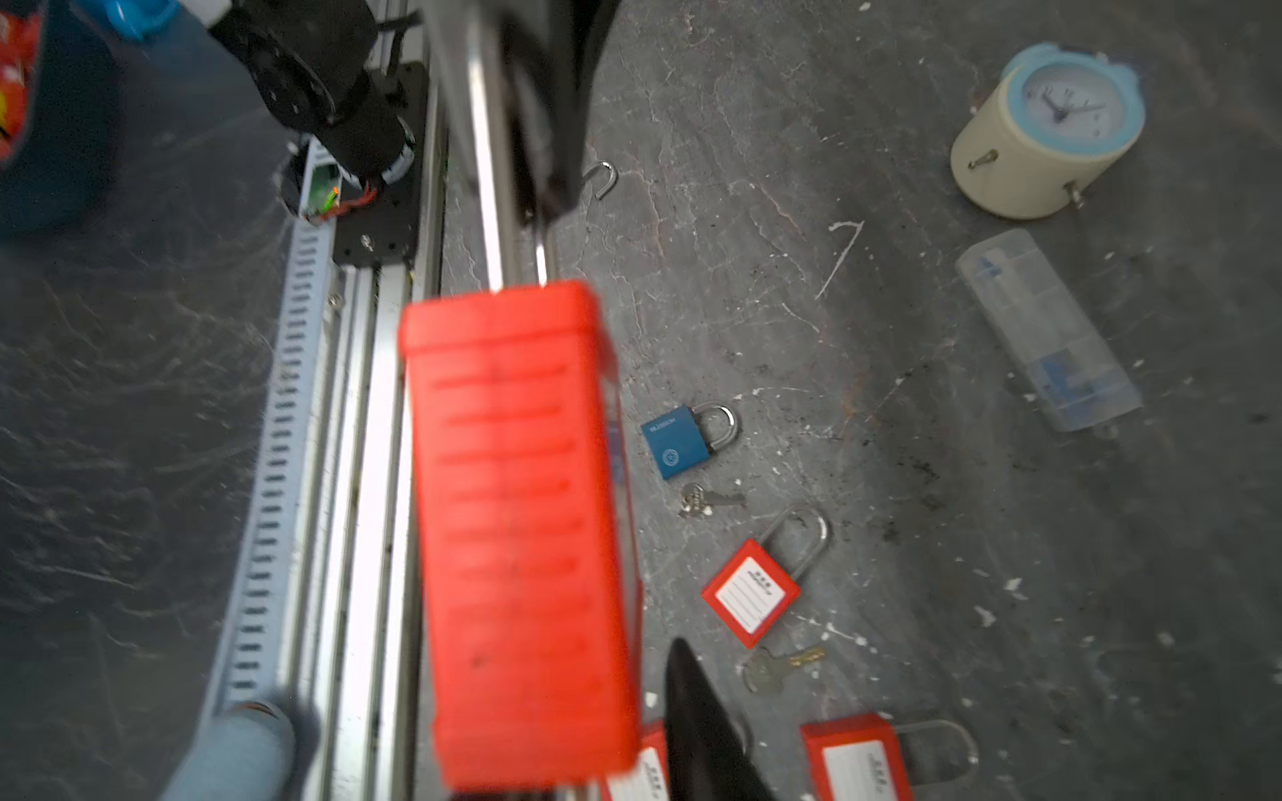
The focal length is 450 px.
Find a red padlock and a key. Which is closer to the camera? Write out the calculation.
Red padlock: pixel (750, 593), depth ≈ 26.5 cm
Key: pixel (696, 498), depth ≈ 30.1 cm
Compare the depths: 26.5 < 30.1
Closer to the camera: red padlock
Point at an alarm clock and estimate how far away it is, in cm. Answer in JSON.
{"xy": [1057, 123], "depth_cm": 28.5}
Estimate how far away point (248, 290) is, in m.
0.391
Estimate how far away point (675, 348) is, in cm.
33.1
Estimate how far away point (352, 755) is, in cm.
6.6
